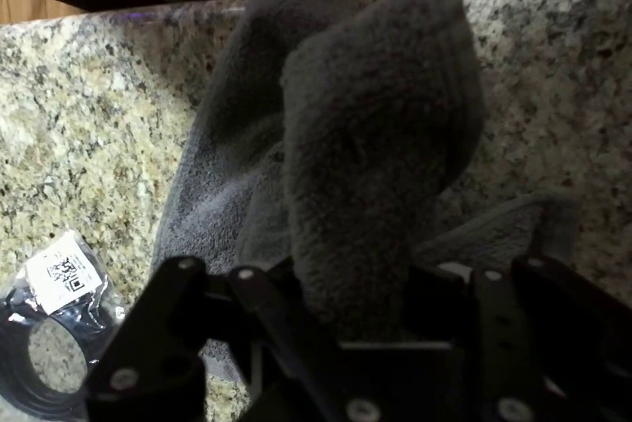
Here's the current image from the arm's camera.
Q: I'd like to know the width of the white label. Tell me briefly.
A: Something like 5.0 cm.
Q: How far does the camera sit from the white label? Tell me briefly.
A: 35.8 cm or so.
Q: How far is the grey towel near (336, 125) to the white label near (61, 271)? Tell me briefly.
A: approx 31.5 cm
